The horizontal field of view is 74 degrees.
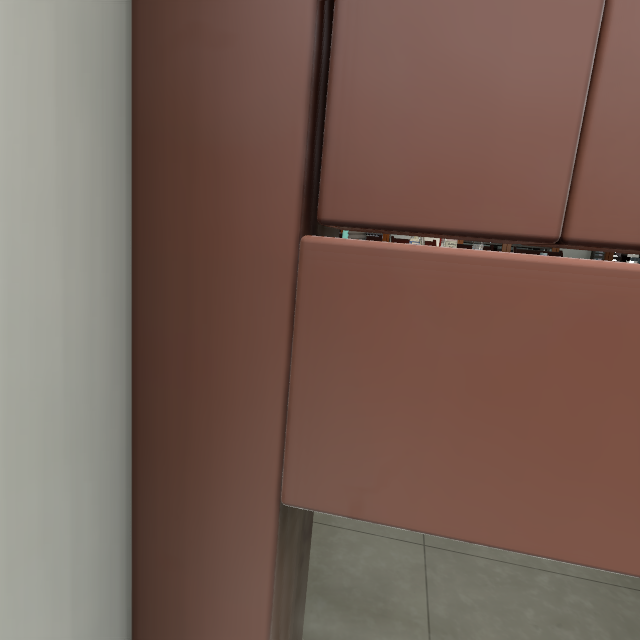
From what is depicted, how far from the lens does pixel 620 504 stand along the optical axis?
0.11 metres

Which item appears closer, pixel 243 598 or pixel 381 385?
pixel 381 385

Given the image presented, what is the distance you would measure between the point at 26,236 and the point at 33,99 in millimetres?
28

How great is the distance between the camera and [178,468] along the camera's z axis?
13.1cm

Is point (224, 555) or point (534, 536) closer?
point (534, 536)

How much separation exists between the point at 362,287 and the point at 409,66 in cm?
5.5

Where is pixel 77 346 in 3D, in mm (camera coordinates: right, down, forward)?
(-61, 7, 107)

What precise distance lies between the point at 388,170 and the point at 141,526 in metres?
0.13

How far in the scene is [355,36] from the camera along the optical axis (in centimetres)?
10.5

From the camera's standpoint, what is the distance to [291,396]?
0.12 m

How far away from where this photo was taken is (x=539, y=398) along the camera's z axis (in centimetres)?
10.6

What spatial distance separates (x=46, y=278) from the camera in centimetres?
9.5

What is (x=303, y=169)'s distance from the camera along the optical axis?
0.358ft

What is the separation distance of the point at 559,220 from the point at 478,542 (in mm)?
87

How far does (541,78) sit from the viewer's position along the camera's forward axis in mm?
99

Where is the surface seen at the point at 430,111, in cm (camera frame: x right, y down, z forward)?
(2.7, -5.1, 10.4)

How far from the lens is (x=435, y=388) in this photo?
111 mm

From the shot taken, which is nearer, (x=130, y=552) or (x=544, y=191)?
(x=544, y=191)

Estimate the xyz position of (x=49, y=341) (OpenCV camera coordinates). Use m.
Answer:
(-0.063, 0.005, 0.098)

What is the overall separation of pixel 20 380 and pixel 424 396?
0.10 m

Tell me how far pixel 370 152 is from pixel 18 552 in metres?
0.13
